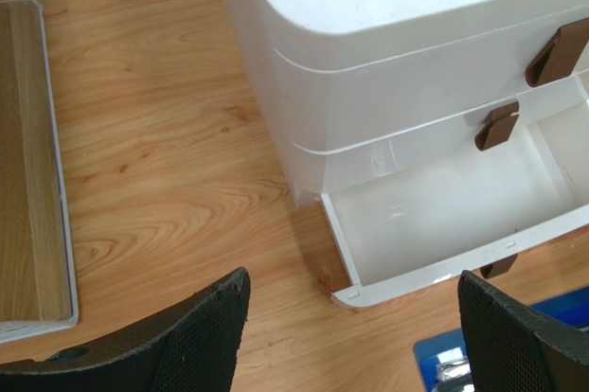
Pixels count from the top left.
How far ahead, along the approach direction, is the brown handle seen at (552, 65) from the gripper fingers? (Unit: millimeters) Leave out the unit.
109
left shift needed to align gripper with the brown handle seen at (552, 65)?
no
